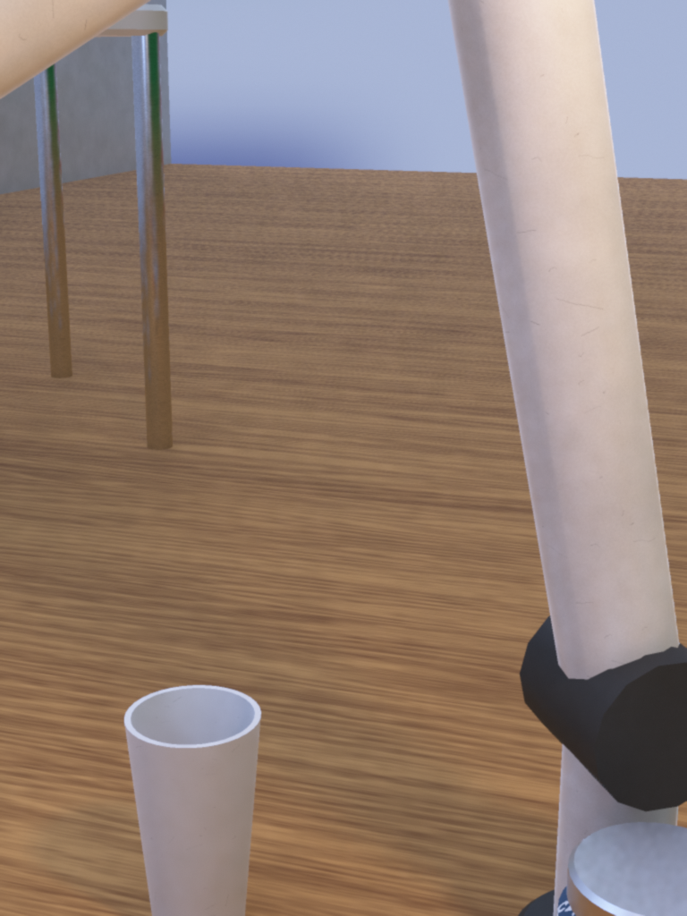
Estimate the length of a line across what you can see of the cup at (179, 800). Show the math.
True span ≈ 5.6 cm
Edge pixels: (136, 800), (253, 800)
Span in the image = 253 − 136 = 117 px
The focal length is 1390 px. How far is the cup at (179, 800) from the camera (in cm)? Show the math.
Distance from the camera = focal length × true span / span in the image = 1390 × 5.6 / 117 = 66.5 cm
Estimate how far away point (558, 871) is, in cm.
62.2
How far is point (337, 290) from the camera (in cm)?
250.6
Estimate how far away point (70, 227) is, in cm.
335.5
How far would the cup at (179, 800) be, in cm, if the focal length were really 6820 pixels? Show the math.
Distance from the camera = focal length × true span / span in the image = 6820 × 5.6 / 117 = 326.4 cm
